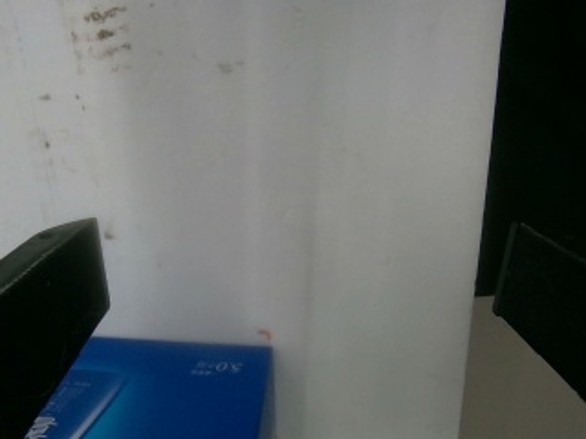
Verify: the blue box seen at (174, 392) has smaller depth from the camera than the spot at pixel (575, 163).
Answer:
yes
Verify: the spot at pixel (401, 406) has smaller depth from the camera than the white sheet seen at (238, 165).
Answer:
no
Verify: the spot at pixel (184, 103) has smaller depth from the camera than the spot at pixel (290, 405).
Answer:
yes
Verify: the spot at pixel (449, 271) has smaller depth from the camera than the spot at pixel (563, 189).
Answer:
yes
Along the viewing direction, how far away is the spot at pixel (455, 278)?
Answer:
roughly 279 millimetres
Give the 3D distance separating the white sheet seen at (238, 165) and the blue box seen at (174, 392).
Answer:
roughly 151 millimetres
